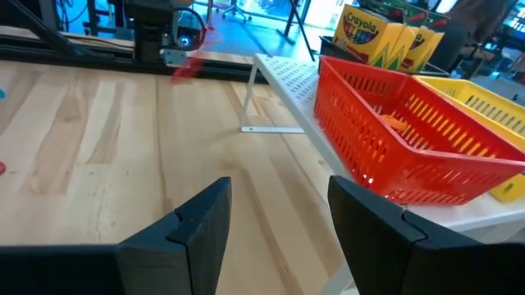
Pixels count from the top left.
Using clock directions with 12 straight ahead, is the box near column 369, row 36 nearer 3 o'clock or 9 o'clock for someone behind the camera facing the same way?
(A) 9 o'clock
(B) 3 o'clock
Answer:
(B) 3 o'clock
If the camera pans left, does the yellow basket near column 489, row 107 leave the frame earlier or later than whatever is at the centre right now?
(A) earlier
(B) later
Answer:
(A) earlier
